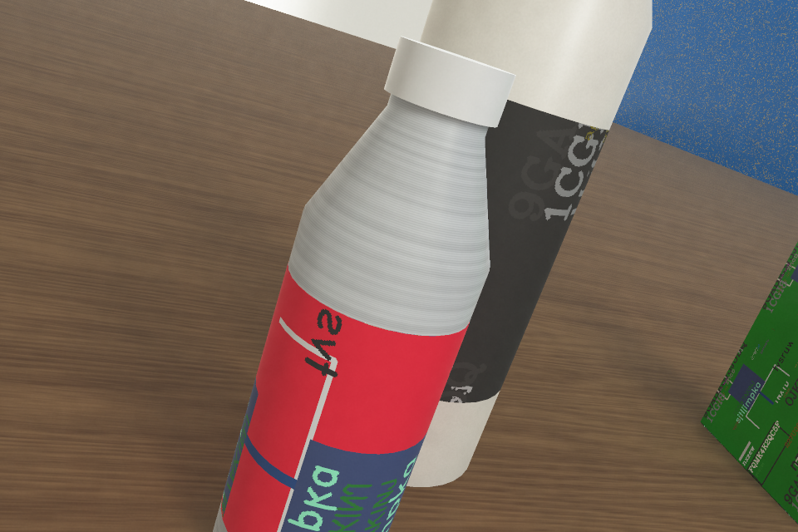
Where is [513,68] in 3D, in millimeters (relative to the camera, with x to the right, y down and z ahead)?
(36, -62, 214)

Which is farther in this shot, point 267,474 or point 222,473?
point 222,473

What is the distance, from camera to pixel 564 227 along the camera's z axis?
24.7 cm

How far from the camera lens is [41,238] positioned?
364 millimetres

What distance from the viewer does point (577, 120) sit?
0.731 ft

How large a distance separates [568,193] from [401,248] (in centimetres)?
10.0

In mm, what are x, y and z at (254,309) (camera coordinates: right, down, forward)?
(-77, 23, 366)

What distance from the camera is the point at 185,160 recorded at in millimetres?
584

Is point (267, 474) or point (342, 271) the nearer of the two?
point (342, 271)

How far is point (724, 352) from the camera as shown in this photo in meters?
0.562

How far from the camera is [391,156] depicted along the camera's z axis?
161 mm

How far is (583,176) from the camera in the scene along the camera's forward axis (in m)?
0.240

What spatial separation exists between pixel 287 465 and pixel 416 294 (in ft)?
0.194

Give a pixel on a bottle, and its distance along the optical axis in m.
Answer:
(371, 307), 0.162 m

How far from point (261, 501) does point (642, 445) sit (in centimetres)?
24.4

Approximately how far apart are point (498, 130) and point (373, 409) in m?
0.101

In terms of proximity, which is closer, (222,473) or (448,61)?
(448,61)

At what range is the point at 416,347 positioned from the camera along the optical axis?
168 millimetres
